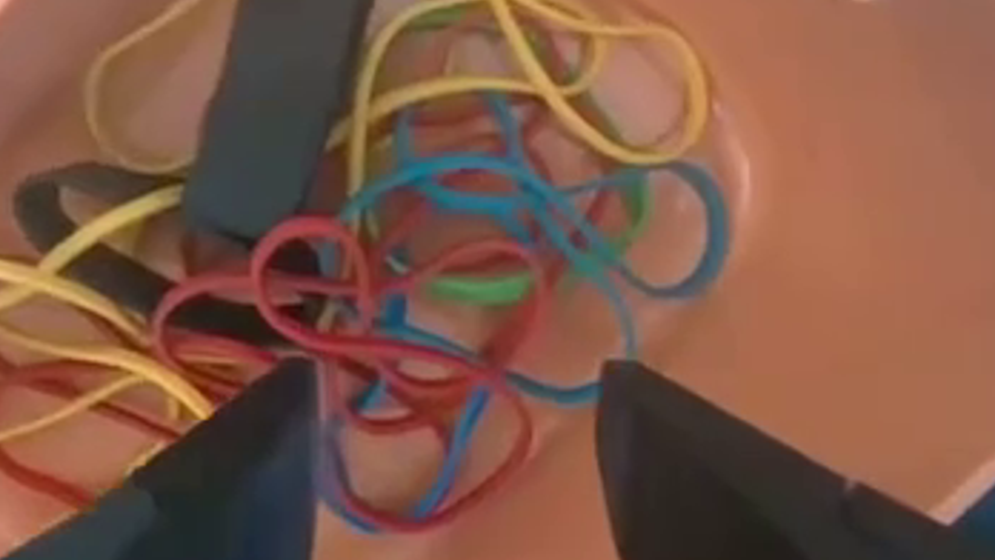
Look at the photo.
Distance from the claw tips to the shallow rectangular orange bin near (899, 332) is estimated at 7.7 cm.
